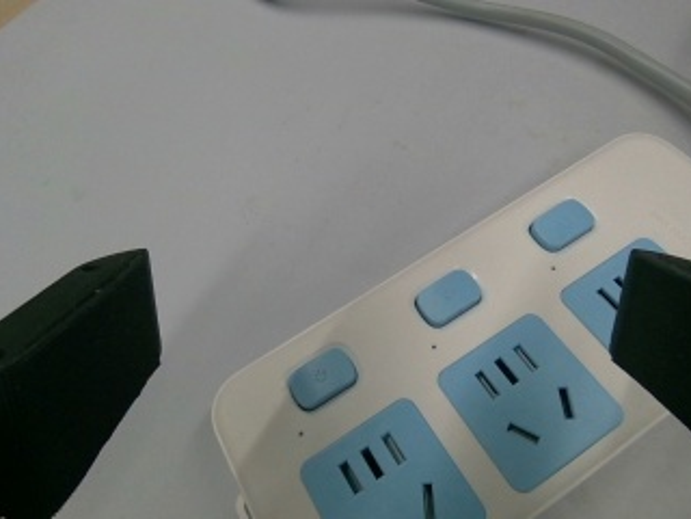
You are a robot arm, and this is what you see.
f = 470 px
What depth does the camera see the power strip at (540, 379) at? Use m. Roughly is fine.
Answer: 0.12 m
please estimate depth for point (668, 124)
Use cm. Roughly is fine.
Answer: 18 cm
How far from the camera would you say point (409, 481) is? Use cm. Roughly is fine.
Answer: 11 cm
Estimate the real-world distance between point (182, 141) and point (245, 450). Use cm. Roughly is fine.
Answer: 14 cm
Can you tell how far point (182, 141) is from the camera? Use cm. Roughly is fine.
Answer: 21 cm
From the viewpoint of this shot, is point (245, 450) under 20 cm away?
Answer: yes
